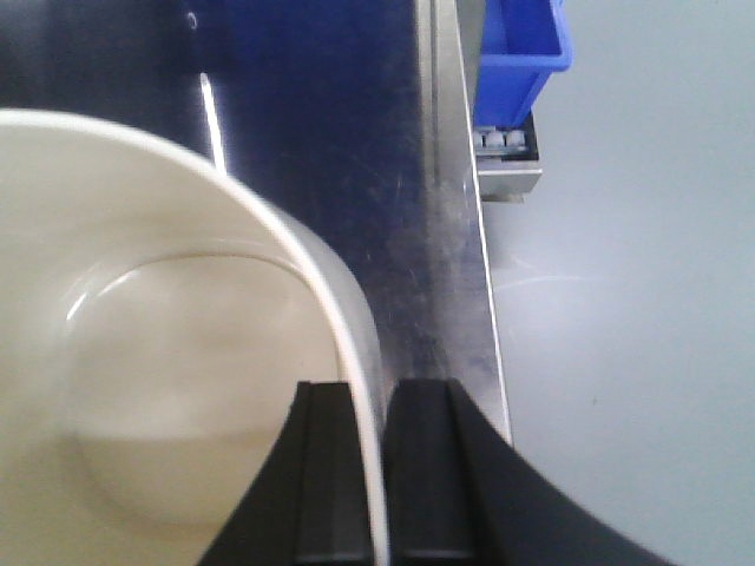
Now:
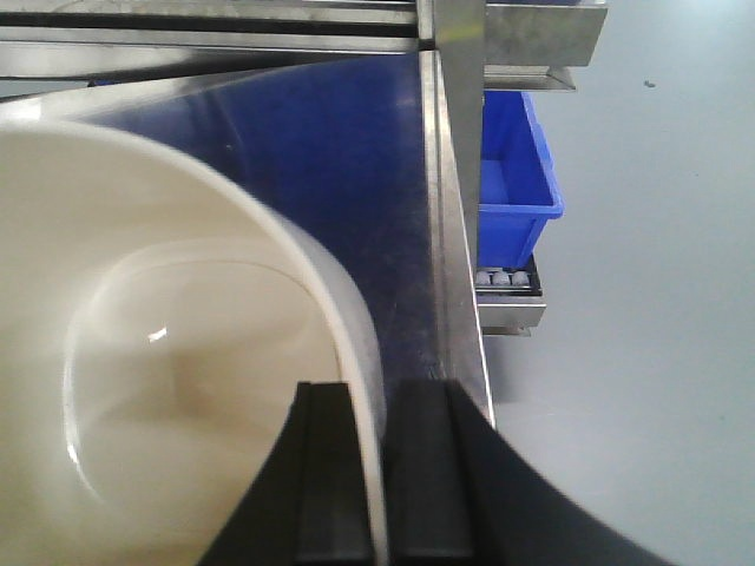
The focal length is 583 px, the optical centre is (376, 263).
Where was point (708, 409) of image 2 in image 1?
[697, 273]
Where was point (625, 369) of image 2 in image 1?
[617, 233]
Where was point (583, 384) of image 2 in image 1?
[573, 250]
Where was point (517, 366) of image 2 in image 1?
[506, 232]
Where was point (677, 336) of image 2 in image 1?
[675, 197]
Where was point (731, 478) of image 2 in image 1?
[712, 341]
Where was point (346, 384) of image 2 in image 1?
on the gripper
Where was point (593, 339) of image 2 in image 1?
[587, 201]
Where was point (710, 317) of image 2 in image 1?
[711, 176]
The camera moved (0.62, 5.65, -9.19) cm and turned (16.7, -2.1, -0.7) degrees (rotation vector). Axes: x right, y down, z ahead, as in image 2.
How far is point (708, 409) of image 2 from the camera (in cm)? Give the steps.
In image 1: (697, 273)
Lens distortion: small
With the camera's turn undone = (697, 273) rotated by (-16.7, 2.1, 0.7) degrees = (742, 456)
Shift in y = 456 − 409 = 47 px
Pixels from centre = 456 − 263 = 193 px
Depth = (focal length × move down − pixels from centre × move ahead) / shift = (583 × 5.65 − 193 × (-9.19)) / 47 = (3293.95 − (-1773.67)) / 47 = 5067.62 / 47 = 107.8 cm
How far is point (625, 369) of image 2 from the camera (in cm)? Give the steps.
In image 1: (617, 233)
Lens distortion: small
With the camera's turn undone = (617, 233) rotated by (-16.7, 2.1, 0.7) degrees = (649, 410)
Shift in y = 410 − 369 = 41 px
Pixels from centre = 410 − 263 = 147 px
Depth = (focal length × move down − pixels from centre × move ahead) / shift = (583 × 5.65 − 147 × (-9.19)) / 41 = (3293.95 − (-1350.93)) / 41 = 4644.88 / 41 = 113.3 cm
